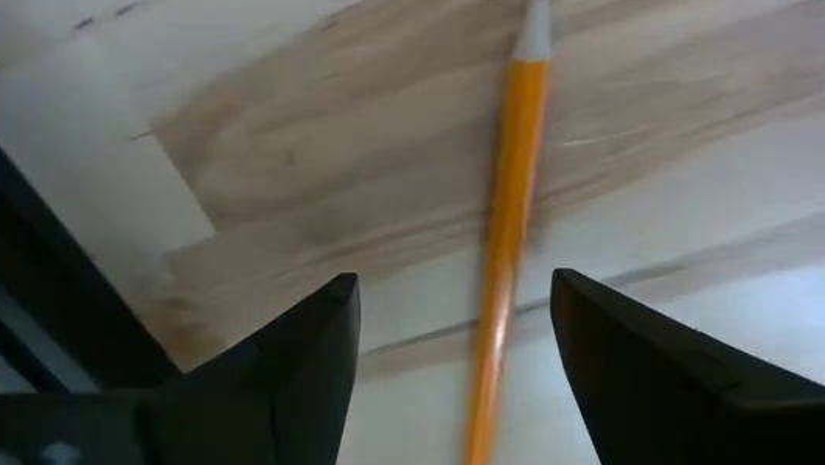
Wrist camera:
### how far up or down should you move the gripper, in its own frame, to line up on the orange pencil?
up: 1.9 in

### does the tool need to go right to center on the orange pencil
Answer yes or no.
yes

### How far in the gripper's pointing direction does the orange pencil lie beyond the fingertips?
0.4 in

